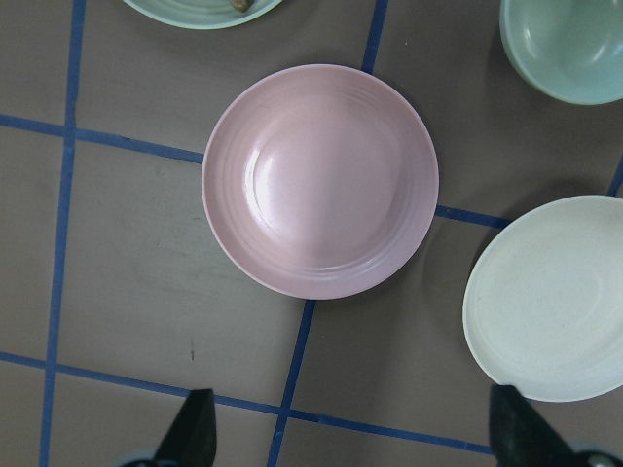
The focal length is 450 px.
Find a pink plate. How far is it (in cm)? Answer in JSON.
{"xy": [321, 177], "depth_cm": 38.4}
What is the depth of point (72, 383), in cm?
44.5
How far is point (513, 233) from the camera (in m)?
0.374
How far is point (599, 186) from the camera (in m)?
0.385
